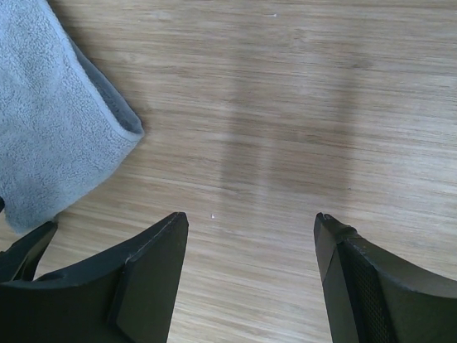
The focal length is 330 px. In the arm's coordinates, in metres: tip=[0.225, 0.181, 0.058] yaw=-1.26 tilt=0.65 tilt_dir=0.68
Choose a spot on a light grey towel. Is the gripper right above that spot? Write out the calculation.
Light grey towel: at (64, 129)
Spot straight below the gripper: (271, 193)
Offset right in the picture ≈ -0.126 m
Offset up in the picture ≈ 0.035 m
Picture right, in the arm's axes = (cos(yaw), sin(yaw)) = (cos(-1.26), sin(-1.26)) = (0.306, -0.952)
Picture up, in the arm's axes = (-sin(yaw), cos(yaw)) = (0.952, 0.306)
Move = offset right × picture right + offset up × picture up = -0.126 × (0.306, -0.952) + 0.035 × (0.952, 0.306) = (-0.005, 0.131) m
Target = tip + move = (0.225, 0.181) + (-0.005, 0.131) = (0.220, 0.312) m
Distance to move = √((-0.005)² + 0.131²) = 0.131 m
Lined up (within 0.02 m)? 0.131 ≥ 0.02, so no
